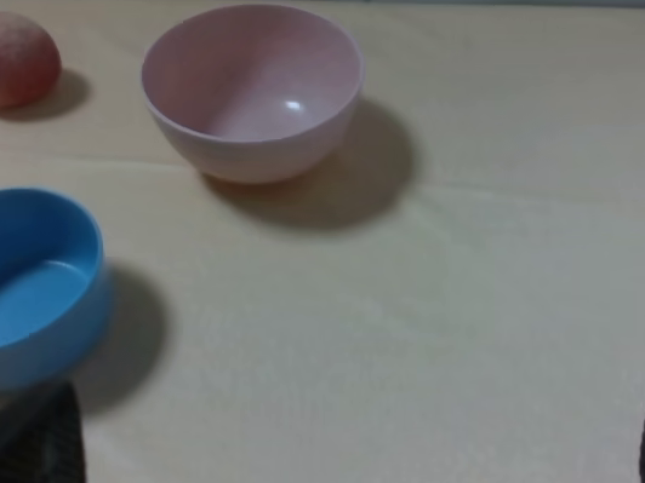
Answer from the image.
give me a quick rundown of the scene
A pale, cream-coloured surface with a pink bowl near the top and a blue round container cut off by the left edge. A reddish round object, possibly a fruit, is partly visible in the top left corner. Dark bits, likely the gripper, show at the bottom left and right edge.
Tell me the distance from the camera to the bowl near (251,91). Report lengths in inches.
22.3 in
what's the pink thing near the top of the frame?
a pink bowl
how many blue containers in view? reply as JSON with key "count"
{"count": 1}
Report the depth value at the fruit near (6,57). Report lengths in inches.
21.2 in
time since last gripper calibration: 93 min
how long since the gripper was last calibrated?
93 min
